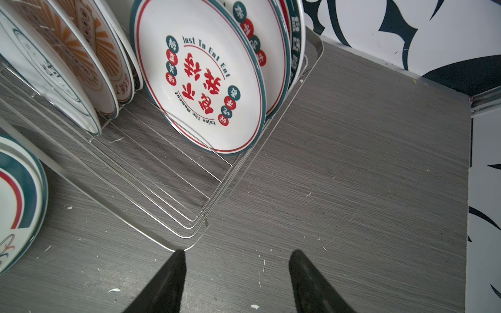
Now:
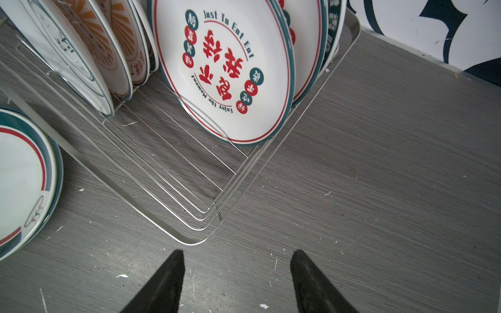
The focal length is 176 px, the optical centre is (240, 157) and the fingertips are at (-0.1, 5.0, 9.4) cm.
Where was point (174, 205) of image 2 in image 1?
[163, 216]
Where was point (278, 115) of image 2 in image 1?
[255, 126]
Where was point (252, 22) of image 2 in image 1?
[226, 47]
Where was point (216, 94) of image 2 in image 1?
[199, 109]
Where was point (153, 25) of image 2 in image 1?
[136, 50]
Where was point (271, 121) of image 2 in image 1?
[250, 131]
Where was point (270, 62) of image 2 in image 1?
[244, 80]
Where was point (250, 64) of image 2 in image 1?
[227, 82]
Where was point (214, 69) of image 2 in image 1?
[195, 86]
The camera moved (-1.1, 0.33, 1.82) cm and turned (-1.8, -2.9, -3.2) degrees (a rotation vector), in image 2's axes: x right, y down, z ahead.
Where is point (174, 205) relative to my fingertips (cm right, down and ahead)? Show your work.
Same point in image 1: (163, 216)
Lens distortion: small
With the camera's turn undone = (163, 216) rotated by (1.8, 2.9, 3.2) degrees = (171, 205)
Parallax in x = 171 - 174 = -3 px, too small to triangulate
Depth by eye: about 27.4 cm
Right of the camera: about -10.2 cm
Down from the camera: about 6.9 cm
From the fingertips = (right, down, depth) - fingertips = (-10.2, 6.9, 27.4) - (-0.1, 5.0, 9.4) = (-10.1, 1.9, 18.0) cm
Between the fingers? no
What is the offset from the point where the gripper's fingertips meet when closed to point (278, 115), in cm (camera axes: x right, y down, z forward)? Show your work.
Same point in image 1: (255, 126)
Lens distortion: small
With the camera's turn undone = (255, 126) rotated by (1.8, 2.9, 3.2) degrees = (266, 121)
Parallax in x = 266 - 278 = -12 px
Pixels from centre = 266 - 240 = 26 px
Depth = (focal length * move right - pixels from centre * move ahead) / parallax = (176 * (-1.1) - 26 * 1.82) / (-12) = (-193.6 - 47.32) / (-12) = -240.92 / (-12) = 20.1 cm
Right of the camera: about 4.4 cm
Down from the camera: about -4.6 cm
From the fingertips = (right, down, depth) - fingertips = (4.4, -4.6, 20.1) - (-0.1, 5.0, 9.4) = (4.5, -9.6, 10.7) cm
Between the fingers? no
